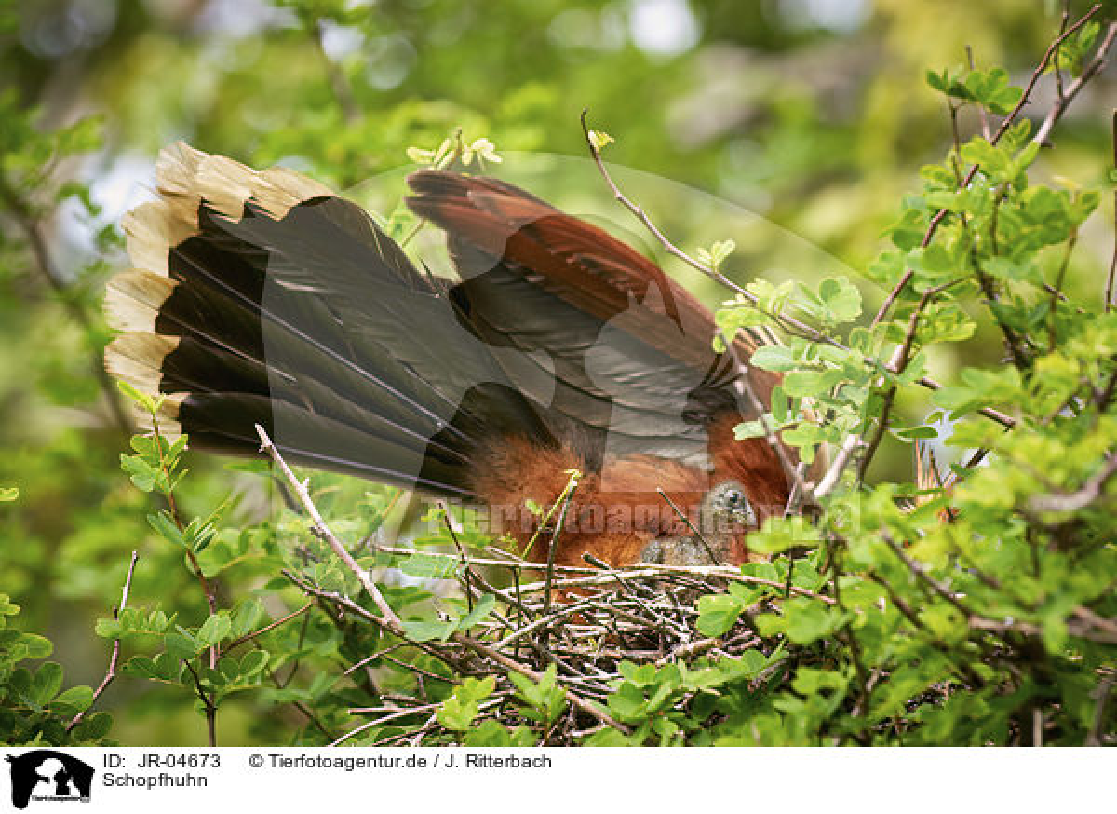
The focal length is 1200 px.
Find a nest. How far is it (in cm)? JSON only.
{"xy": [553, 639], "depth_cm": 69.3}
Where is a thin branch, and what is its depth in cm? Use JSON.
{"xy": [738, 289], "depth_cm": 62.2}
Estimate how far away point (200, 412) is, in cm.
74.3
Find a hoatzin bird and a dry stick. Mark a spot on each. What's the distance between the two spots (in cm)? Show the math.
Hoatzin bird: pixel (447, 356), depth: about 75.2 cm
Dry stick: pixel (386, 608), depth: about 61.2 cm
Offset in the image plane: about 13.6 cm
Depth offset = 75.2 - 61.2 = 14.0 cm
Total distance = sqrt(offset in the image plane^2 + depth offset^2) = sqrt(13.6^2 + 14.0^2) = 19.5 cm
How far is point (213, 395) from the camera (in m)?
0.74
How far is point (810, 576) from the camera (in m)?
0.58
